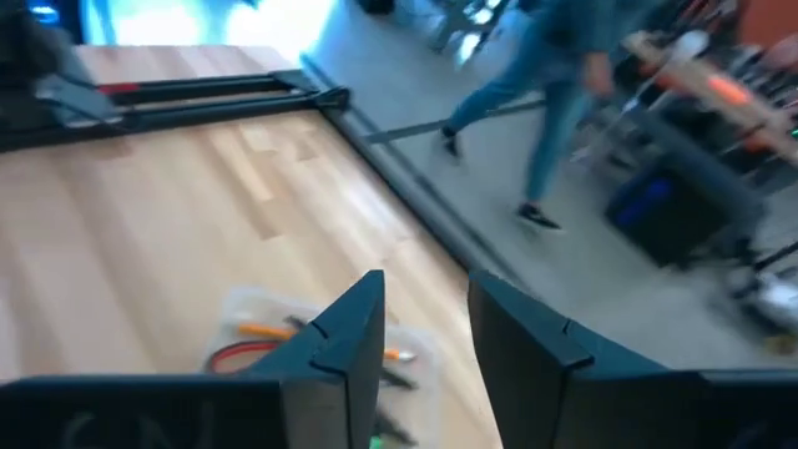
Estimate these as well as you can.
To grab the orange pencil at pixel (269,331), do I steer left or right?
Left

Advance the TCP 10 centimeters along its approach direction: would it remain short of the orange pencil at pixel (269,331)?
Yes

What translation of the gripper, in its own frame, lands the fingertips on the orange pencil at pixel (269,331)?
Left by 13.4 centimeters, down by 17.9 centimeters and forward by 23.2 centimeters

